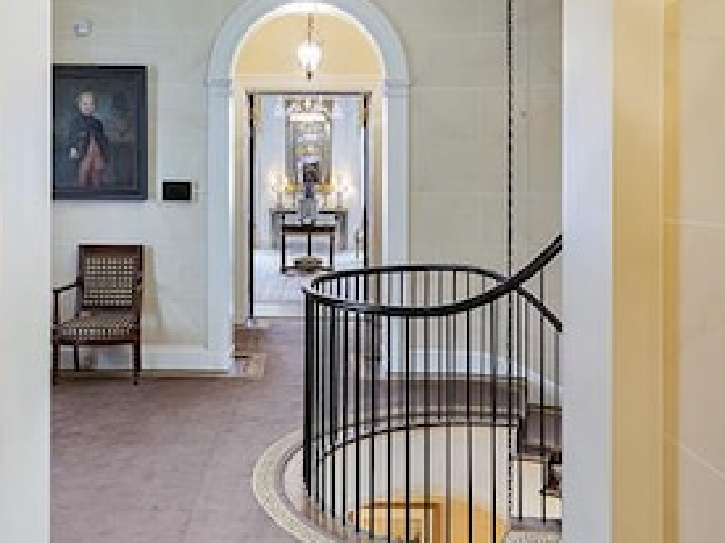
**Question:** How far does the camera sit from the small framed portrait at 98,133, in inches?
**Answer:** 181.9 in

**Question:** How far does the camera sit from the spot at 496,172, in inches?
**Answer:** 180.6 in

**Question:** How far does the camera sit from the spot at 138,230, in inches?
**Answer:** 183.5 in

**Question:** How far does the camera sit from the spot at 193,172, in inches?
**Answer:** 183.0 in

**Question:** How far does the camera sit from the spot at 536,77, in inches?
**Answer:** 176.0 in

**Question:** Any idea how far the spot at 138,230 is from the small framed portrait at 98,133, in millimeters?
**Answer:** 542 mm

